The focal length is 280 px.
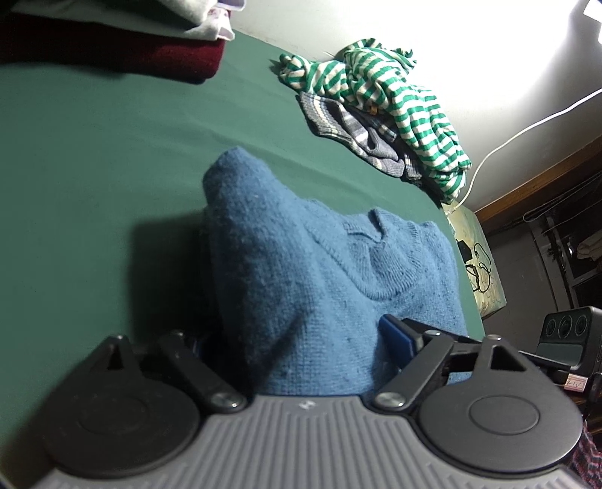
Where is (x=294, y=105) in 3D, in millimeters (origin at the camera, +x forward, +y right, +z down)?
(322, -20, -183)

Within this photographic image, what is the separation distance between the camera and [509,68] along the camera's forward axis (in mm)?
453

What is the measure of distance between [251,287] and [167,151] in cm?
14.6

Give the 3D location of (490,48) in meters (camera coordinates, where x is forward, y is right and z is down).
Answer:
(0.407, 0.407, -0.454)

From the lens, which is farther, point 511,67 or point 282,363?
point 511,67

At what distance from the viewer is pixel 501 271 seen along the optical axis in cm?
216.2

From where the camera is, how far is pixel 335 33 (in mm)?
383

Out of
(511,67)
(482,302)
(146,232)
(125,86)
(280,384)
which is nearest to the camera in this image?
(280,384)

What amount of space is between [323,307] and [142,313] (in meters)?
0.102

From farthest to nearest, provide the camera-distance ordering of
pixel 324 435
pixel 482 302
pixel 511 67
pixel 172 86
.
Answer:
pixel 482 302
pixel 511 67
pixel 172 86
pixel 324 435

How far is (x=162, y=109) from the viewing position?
19.4 centimetres

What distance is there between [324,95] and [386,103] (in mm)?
90

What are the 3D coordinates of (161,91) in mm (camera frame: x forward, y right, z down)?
(199, -136, -145)

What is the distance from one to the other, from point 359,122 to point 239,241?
350mm

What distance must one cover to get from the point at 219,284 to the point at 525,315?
2.703 meters

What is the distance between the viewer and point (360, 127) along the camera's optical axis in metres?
0.375

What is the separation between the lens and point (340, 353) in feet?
0.331

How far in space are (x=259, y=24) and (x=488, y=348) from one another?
49.8cm

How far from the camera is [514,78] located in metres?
0.480

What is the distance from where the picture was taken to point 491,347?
0.077 m

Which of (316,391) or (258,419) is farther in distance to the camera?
(316,391)

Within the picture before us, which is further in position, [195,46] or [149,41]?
[195,46]

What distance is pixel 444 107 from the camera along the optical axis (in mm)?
583
